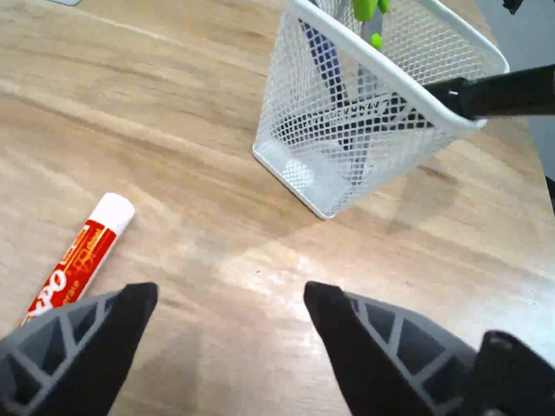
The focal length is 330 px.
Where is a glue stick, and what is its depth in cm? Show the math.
Position in the image: (84, 260)
Opposite edges: (64, 254), (94, 275)
Size in pixels = √((94 − 64)² + (275 − 254)²) = 37 px
Real size ≈ 1.7 cm
Distance from the camera = focal length × real size ÷ size in pixels = 330 × 1.7 ÷ 37 = 15.2 cm
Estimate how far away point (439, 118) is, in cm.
10.4
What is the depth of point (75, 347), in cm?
7.5
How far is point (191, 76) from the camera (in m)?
0.242
